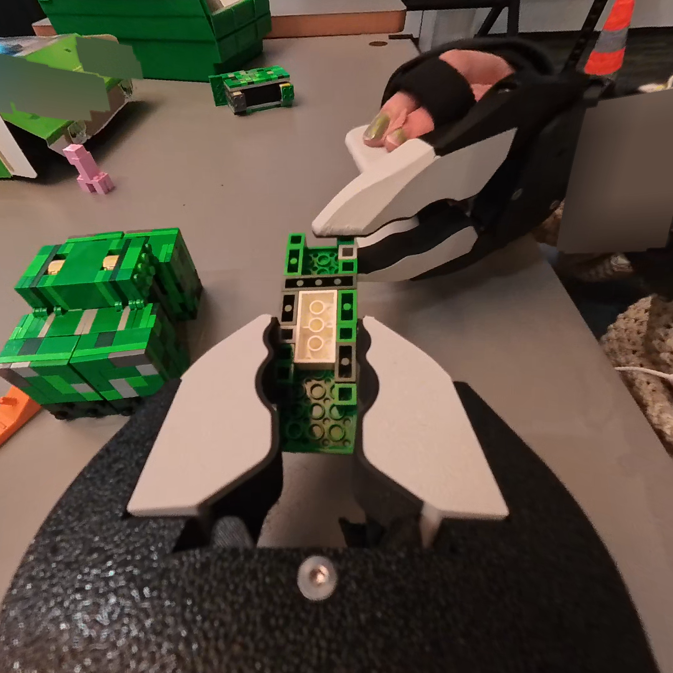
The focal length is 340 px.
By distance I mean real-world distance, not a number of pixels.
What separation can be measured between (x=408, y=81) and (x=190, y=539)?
18.1 cm

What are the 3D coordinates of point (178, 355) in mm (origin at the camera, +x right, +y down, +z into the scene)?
(-88, 10, 179)

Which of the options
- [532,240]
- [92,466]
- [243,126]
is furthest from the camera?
[243,126]

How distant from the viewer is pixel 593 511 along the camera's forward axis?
15.3 cm

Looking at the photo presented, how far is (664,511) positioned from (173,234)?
27.8 centimetres

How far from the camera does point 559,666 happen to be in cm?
4.3

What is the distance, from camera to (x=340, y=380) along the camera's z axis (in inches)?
4.92

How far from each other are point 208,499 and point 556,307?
242mm

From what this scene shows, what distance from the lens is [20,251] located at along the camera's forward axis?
0.260 metres

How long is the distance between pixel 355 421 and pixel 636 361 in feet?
0.693

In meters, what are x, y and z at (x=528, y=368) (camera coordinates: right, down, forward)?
(0.108, 0.019, 0.200)

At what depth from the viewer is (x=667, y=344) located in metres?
0.184

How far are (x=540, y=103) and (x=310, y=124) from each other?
0.342 meters

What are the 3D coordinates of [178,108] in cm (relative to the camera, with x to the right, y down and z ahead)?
(-22.2, -31.5, 45.7)

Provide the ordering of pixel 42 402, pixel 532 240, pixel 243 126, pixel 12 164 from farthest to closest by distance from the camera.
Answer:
pixel 243 126 → pixel 12 164 → pixel 532 240 → pixel 42 402

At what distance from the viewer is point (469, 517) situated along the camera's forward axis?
0.207 ft

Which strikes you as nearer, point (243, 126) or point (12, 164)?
point (12, 164)

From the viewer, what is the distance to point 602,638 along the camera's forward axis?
49mm

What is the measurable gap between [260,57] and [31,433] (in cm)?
70.0

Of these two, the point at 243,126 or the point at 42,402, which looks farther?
the point at 243,126

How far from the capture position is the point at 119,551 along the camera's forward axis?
0.053 meters

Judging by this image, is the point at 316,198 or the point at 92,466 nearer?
the point at 92,466

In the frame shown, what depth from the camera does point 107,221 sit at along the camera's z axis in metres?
0.288
